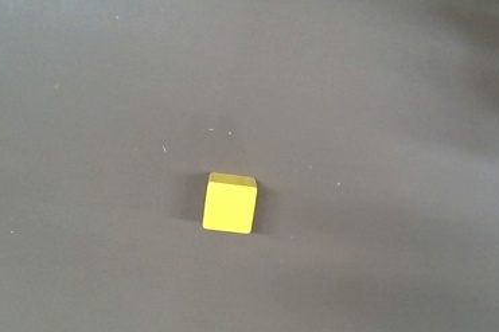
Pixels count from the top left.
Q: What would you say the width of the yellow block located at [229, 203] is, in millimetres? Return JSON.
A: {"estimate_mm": 52}
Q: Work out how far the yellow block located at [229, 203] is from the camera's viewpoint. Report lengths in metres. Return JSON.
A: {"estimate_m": 0.529}
